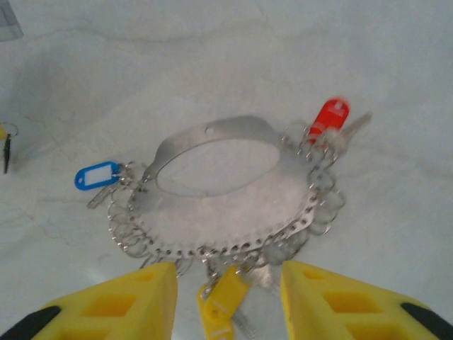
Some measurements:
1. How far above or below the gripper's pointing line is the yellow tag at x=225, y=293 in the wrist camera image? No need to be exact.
Down: 4in.
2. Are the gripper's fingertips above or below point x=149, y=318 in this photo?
Above.
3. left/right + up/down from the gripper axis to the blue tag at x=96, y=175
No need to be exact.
Left: 5in; down: 2in.
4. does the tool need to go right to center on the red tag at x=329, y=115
Yes.
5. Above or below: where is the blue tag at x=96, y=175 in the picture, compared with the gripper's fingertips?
Above.
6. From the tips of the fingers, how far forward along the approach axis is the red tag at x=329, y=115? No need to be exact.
7in.
